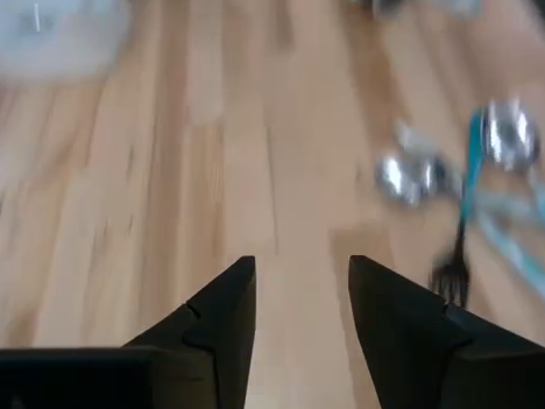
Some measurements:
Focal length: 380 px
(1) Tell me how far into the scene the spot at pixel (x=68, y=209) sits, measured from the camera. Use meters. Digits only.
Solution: 0.383
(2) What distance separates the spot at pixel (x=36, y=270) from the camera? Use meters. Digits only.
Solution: 0.355
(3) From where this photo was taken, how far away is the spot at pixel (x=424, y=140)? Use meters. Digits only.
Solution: 0.333
